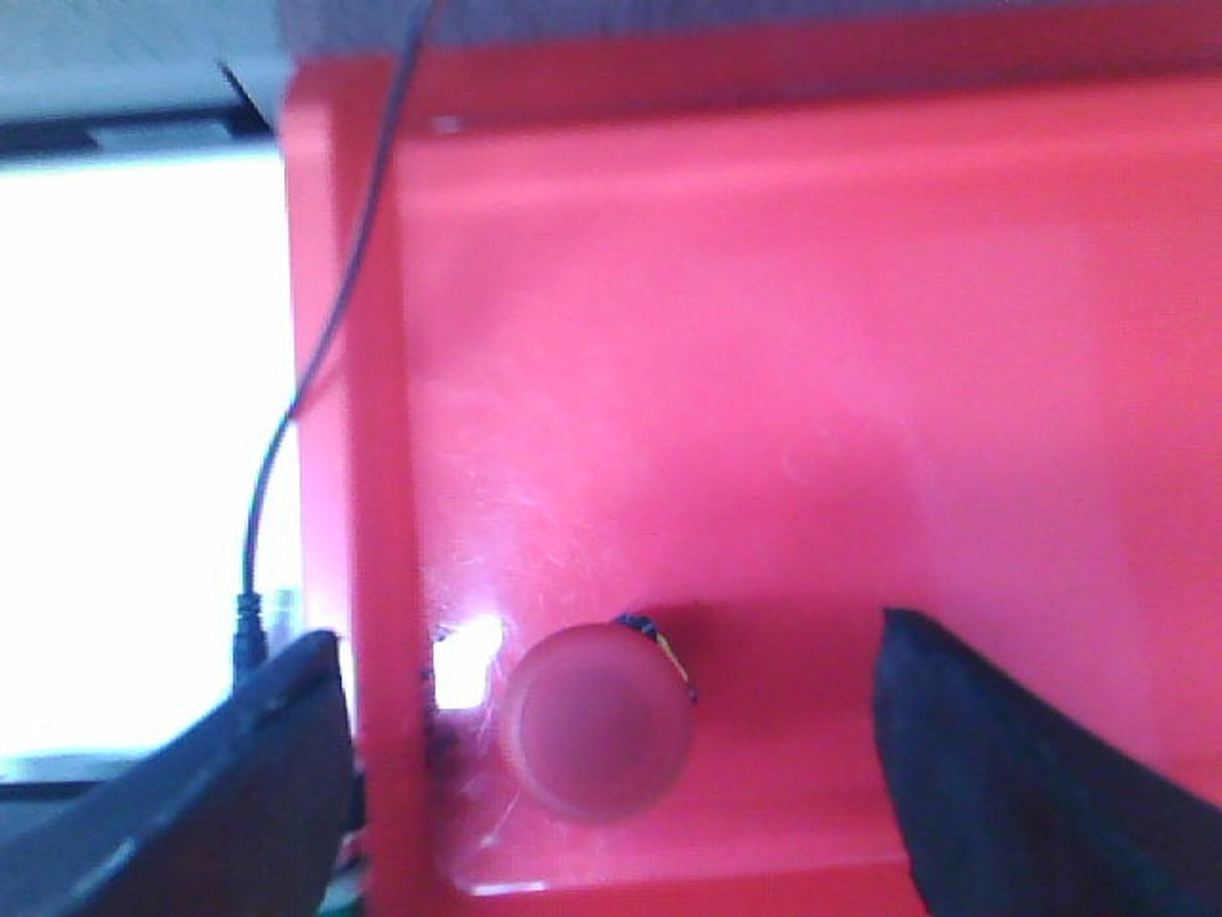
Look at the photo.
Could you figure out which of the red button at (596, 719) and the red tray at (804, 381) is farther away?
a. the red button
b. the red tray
b
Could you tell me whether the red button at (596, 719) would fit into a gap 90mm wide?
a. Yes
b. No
a
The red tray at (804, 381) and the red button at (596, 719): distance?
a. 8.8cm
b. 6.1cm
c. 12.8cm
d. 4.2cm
c
